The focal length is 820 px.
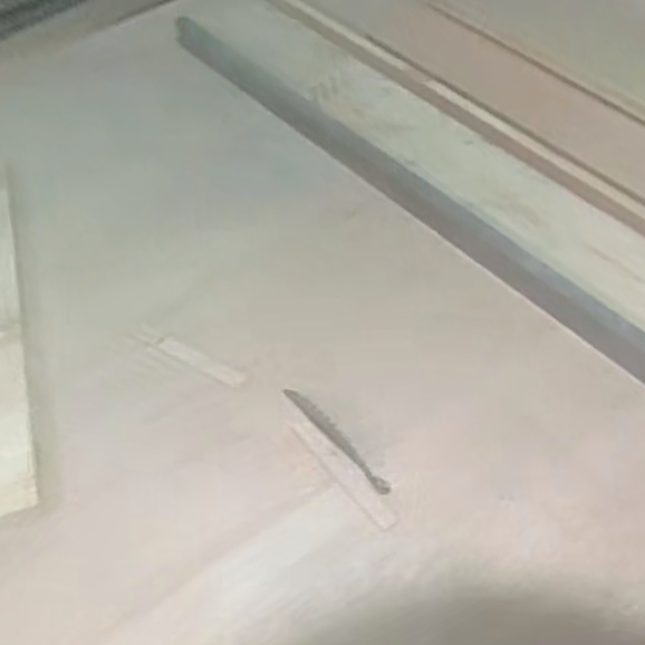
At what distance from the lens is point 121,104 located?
1.225m

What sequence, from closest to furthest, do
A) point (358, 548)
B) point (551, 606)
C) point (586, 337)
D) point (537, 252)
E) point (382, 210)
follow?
1. point (551, 606)
2. point (358, 548)
3. point (586, 337)
4. point (537, 252)
5. point (382, 210)

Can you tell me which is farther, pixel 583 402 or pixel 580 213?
pixel 580 213

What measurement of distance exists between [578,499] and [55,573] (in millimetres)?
440

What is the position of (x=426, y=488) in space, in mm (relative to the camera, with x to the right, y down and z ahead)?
(92, 144, 688)

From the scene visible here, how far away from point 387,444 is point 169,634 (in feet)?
0.793

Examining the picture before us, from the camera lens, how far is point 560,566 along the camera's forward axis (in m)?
0.620

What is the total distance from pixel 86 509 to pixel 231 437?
13.7 cm

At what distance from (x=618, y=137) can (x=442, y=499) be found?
624 mm

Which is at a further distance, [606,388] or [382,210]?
[382,210]

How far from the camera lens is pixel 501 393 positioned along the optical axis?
29.81 inches

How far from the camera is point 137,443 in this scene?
78.4 cm

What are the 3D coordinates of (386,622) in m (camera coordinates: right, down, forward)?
(0.052, 0.236, 0.619)

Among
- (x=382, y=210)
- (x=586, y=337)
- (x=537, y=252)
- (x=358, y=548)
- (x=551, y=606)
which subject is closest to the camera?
(x=551, y=606)

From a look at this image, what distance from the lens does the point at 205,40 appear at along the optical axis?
1.394 meters

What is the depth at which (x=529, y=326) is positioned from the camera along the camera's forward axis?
2.661ft

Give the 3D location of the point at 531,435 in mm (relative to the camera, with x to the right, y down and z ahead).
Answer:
(190, 103, 708)

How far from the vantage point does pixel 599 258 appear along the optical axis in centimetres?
83.1

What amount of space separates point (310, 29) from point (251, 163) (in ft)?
1.178

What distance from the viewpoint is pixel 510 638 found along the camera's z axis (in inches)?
23.45

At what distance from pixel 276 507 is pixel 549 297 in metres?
0.347

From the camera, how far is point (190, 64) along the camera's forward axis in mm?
1304

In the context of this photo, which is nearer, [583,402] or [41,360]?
[583,402]
